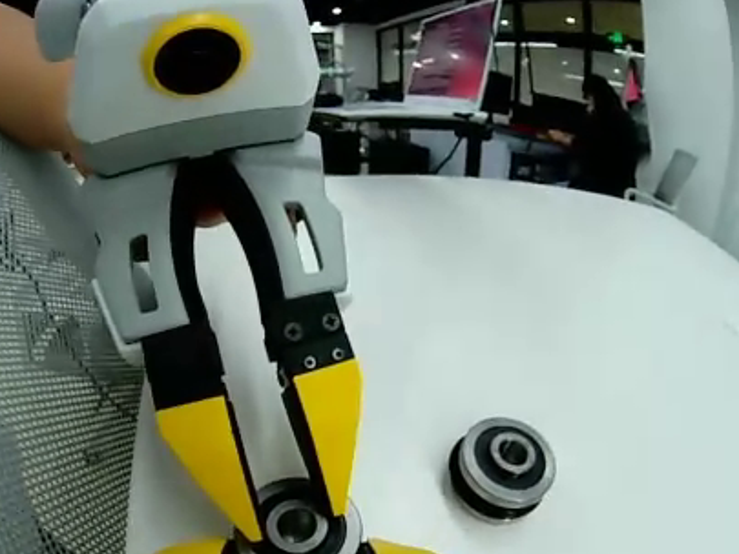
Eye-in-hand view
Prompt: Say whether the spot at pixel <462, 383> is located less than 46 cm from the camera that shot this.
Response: Yes

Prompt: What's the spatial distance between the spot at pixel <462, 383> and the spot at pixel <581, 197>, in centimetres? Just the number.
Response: 67.1

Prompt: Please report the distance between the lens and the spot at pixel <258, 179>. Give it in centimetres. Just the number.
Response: 12.0

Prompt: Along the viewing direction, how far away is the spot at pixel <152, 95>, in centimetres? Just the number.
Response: 8.3

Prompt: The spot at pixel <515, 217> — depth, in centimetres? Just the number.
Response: 47.2

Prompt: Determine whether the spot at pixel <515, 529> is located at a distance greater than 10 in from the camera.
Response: No

